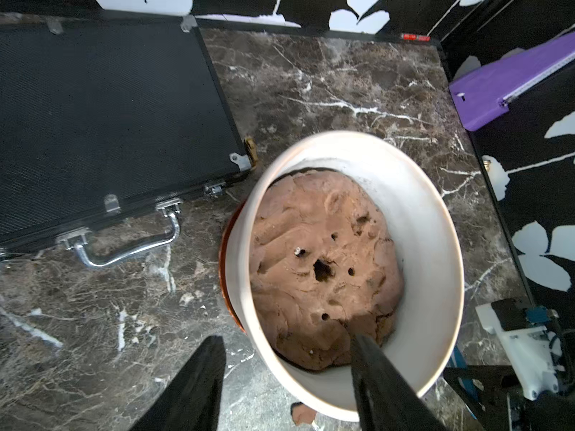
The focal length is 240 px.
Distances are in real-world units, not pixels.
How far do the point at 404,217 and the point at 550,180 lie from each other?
477mm

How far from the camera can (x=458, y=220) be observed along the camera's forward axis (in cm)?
46.8

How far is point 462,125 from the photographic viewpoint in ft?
1.733

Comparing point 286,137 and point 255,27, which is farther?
point 255,27

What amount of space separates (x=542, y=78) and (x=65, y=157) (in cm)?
76.5

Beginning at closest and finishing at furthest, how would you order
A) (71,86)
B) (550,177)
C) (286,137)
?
(71,86)
(286,137)
(550,177)

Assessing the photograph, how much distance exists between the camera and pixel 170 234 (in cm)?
30.1

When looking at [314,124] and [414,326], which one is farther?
[314,124]

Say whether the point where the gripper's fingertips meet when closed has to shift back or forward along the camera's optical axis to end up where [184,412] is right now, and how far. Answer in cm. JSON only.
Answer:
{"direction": "back", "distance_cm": 3.2}

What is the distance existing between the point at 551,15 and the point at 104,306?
84.3cm

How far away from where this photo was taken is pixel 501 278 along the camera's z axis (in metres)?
0.475

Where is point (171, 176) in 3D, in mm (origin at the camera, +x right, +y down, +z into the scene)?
(-125, -40, 260)

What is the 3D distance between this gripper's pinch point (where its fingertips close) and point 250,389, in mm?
255

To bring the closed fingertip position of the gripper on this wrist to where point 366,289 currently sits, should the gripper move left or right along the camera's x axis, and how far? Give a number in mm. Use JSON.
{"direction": "right", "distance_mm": 80}

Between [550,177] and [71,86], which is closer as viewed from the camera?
[71,86]

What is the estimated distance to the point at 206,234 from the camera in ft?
1.038

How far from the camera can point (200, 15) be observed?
0.391 m

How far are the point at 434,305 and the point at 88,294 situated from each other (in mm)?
355

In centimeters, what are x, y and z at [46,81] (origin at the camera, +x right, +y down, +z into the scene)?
(-24.2, -12.6, 23.8)

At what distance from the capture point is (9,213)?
211mm

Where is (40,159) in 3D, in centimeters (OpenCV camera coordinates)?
(-23.3, -5.0, 22.5)

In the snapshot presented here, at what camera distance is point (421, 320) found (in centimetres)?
23.0

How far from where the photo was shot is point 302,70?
420mm

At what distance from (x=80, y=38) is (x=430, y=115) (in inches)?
22.79

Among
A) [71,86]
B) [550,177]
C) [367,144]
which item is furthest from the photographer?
[550,177]

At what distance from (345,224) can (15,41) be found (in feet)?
1.218

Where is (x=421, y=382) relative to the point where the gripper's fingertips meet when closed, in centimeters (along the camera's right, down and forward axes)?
(10.4, 7.3, 9.4)
